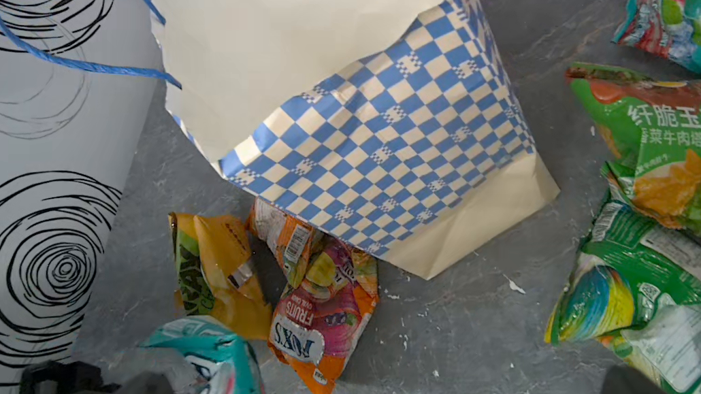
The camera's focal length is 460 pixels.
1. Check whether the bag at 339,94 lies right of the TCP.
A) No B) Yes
A
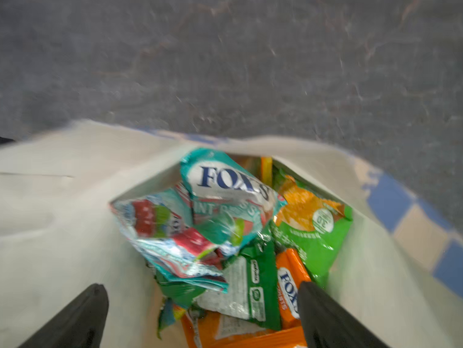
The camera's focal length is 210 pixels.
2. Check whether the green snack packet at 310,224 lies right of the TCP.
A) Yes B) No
A
